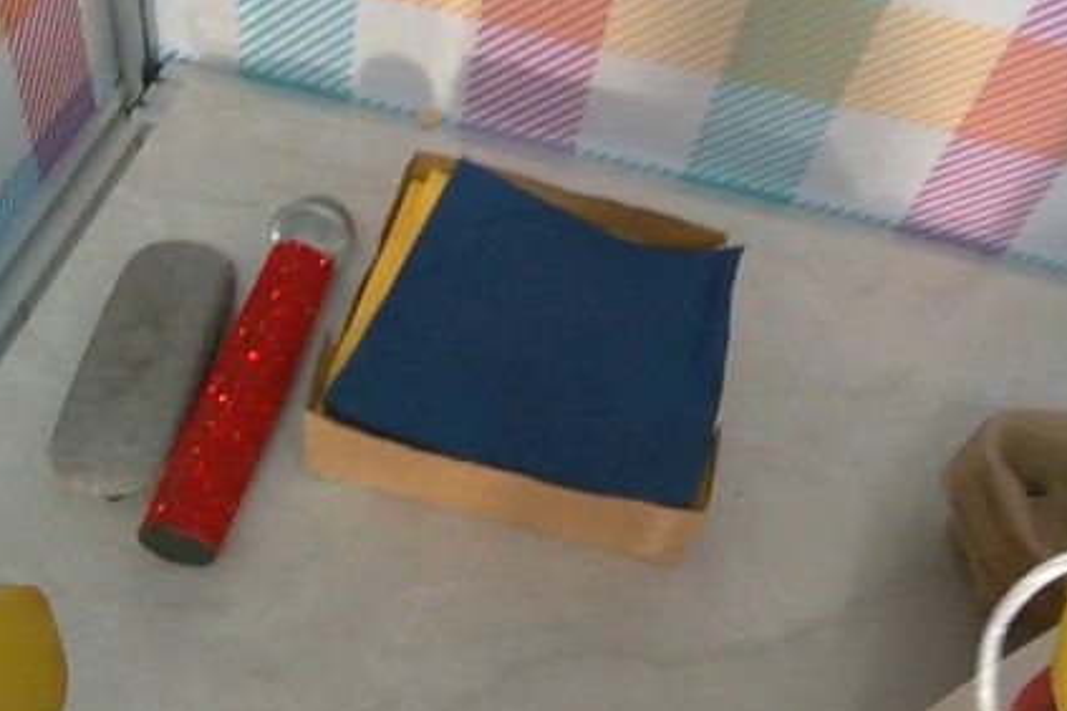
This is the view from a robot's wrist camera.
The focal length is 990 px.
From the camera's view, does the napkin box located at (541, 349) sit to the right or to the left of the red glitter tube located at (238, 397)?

Right

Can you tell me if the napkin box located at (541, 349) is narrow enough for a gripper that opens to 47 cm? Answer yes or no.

Yes

